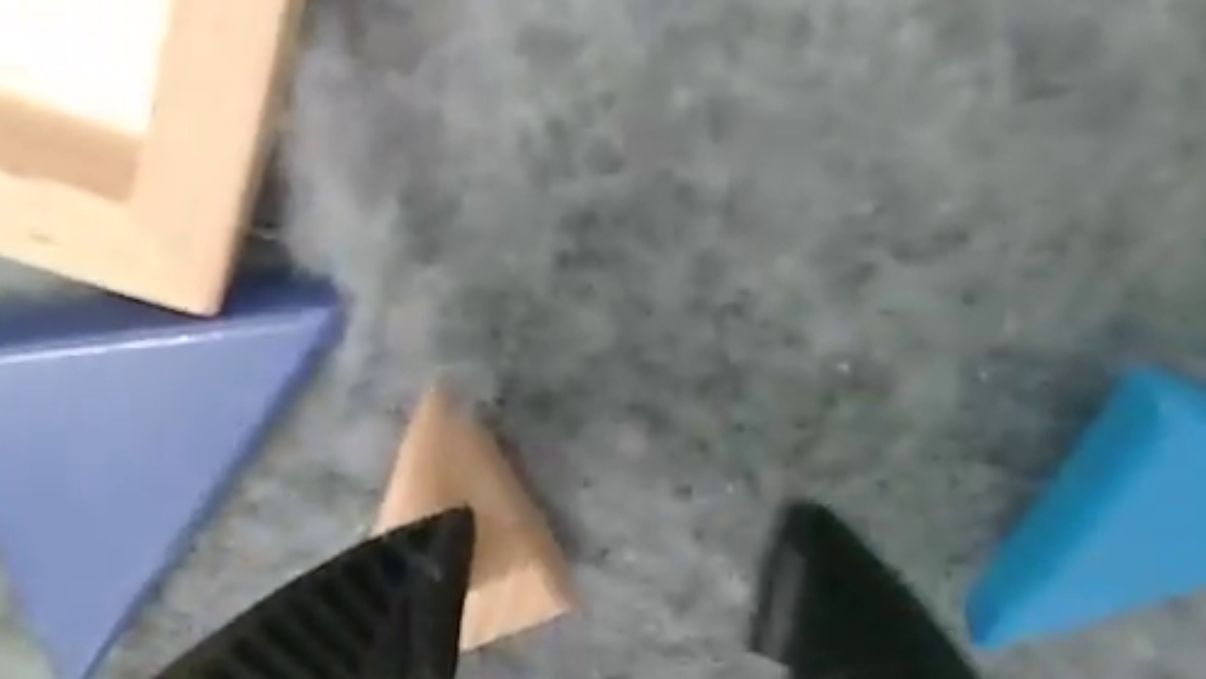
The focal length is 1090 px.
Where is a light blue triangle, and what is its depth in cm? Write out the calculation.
Location: (1158, 512)
Endpoints: (1094, 425), (1143, 606)
Size in the image = sqrt((1143 - 1094)^2 + (606 - 425)^2) = 188 px
Real size: about 1.9 cm
Distance = focal length * real size / size in the image = 1090 * 1.9 / 188 = 11.0 cm
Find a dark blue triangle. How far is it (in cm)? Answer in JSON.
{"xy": [98, 419], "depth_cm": 11.2}
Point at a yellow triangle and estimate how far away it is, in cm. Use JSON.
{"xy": [451, 463], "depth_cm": 11.8}
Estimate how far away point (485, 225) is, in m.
0.103
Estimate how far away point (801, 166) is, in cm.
9.9
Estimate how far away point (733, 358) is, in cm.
10.9
